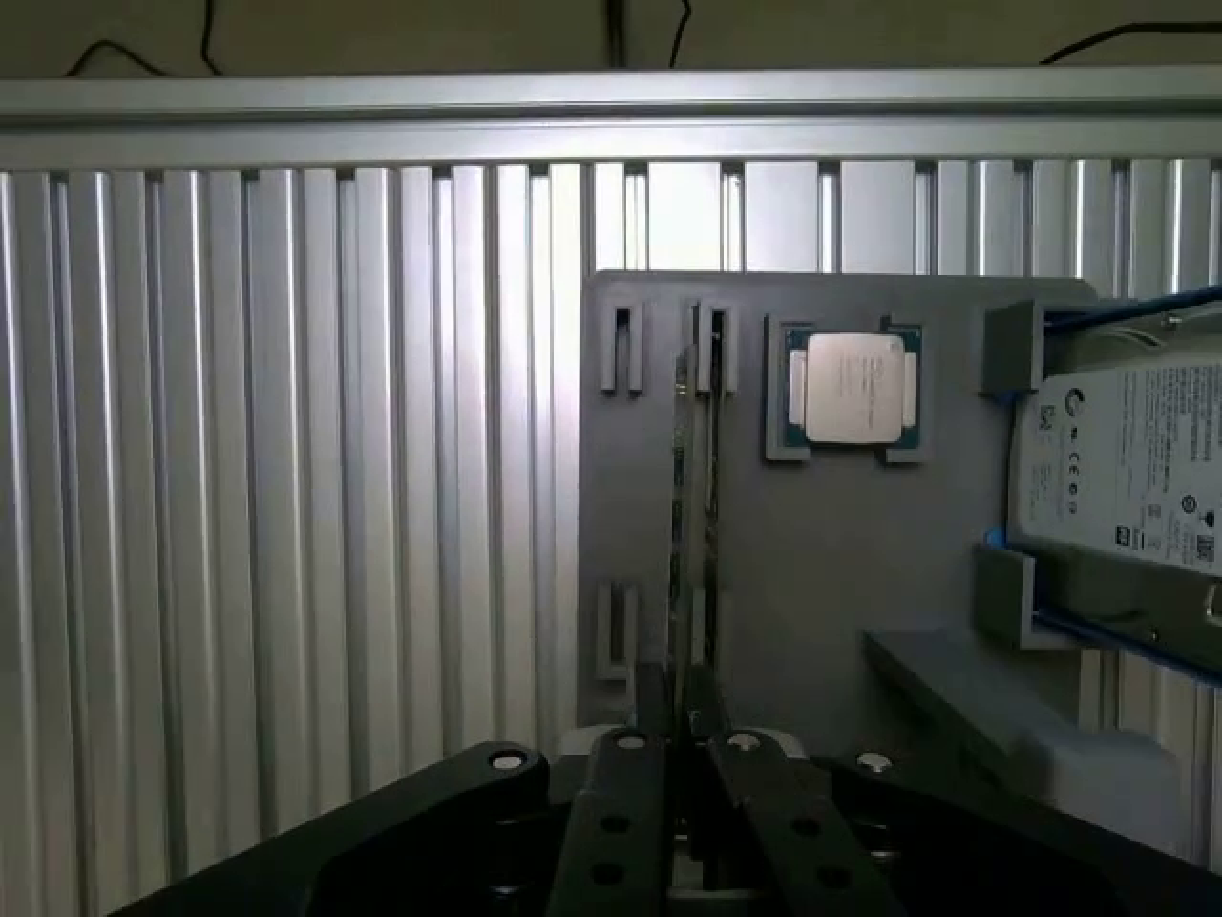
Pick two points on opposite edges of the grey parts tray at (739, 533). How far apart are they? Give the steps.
Actual span ≈ 16.5 cm
Edges: (580, 507), (1000, 516)
Apparent span = sqrt((1000 - 580)^2 + (516 - 507)^2) = 420 px
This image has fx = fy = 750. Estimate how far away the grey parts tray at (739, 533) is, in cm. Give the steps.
Distance from the camera = focal length * actual span / apparent span = 750 * 16.5 / 420 = 29.5 cm
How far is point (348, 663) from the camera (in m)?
0.314
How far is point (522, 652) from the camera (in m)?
0.313
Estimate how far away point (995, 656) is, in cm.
29.9
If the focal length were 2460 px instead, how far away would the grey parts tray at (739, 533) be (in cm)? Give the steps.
Distance from the camera = focal length * actual span / apparent span = 2460 * 16.5 / 420 = 96.6 cm
